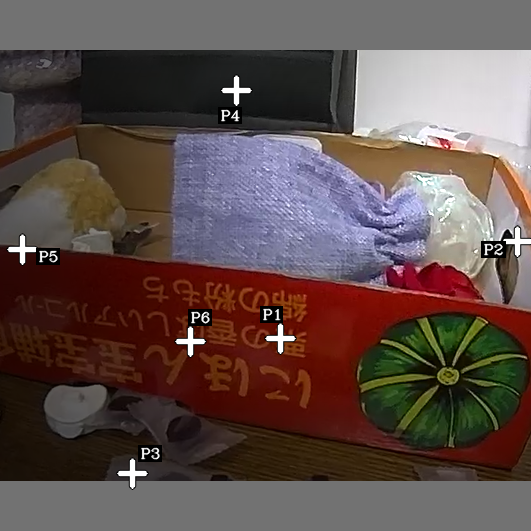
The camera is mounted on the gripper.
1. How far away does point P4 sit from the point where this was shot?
about 19.3 inches
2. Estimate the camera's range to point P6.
about 8.1 inches
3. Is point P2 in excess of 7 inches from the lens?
yes
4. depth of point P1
about 7.7 inches
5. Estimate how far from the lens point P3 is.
about 7.6 inches
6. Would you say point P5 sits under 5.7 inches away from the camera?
no
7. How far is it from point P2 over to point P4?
about 12.0 inches
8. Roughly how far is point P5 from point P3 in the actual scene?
about 3.8 inches
